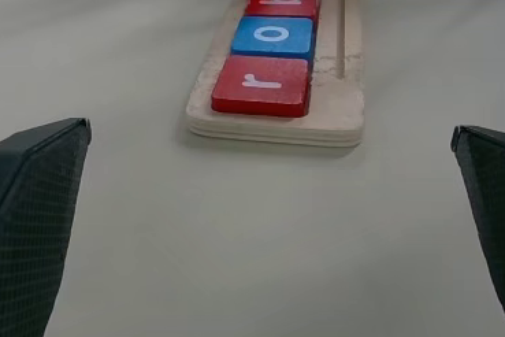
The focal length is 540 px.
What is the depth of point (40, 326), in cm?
7.7
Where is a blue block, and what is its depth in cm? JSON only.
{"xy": [263, 36], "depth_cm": 21.9}
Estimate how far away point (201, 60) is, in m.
0.231
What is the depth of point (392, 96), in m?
0.203
